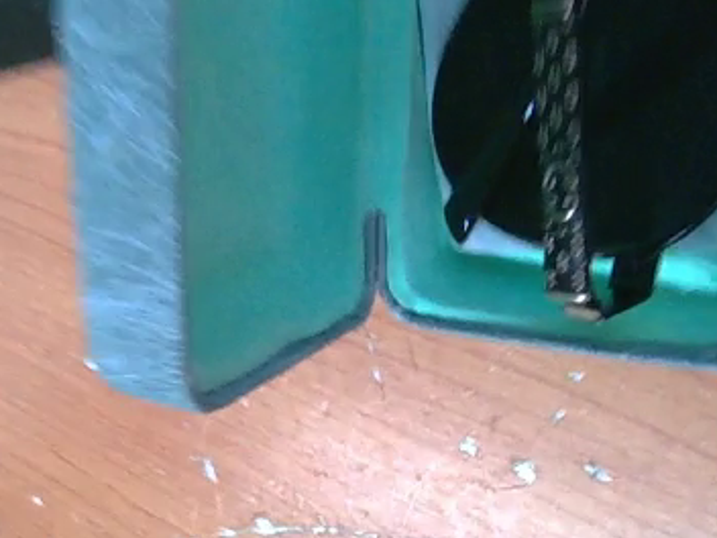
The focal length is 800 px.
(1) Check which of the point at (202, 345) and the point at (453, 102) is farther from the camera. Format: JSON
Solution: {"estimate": "point at (453, 102)"}
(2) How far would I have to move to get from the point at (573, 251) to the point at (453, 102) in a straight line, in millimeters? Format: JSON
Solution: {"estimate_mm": 40}
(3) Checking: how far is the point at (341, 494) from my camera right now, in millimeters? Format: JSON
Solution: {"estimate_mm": 183}
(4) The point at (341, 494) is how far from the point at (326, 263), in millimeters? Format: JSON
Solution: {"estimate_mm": 76}
